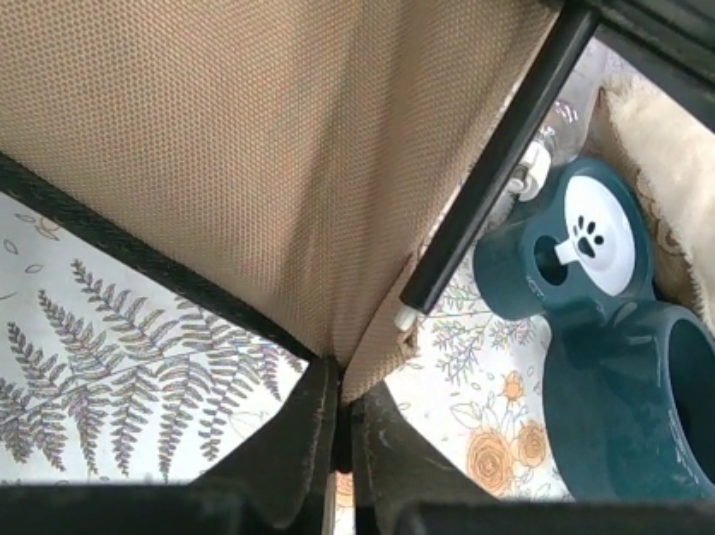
Prompt: What distance separates the spot at pixel (223, 508) from the spot at pixel (70, 421)? Answer in mm.
Response: 258 mm

Prompt: In this image, which is closer: the spot at pixel (2, 267) or the spot at pixel (635, 426)?
Response: The spot at pixel (2, 267)

Prompt: How far off is the spot at pixel (455, 188) from whoever took this picture? Answer in mm.
Response: 114 mm

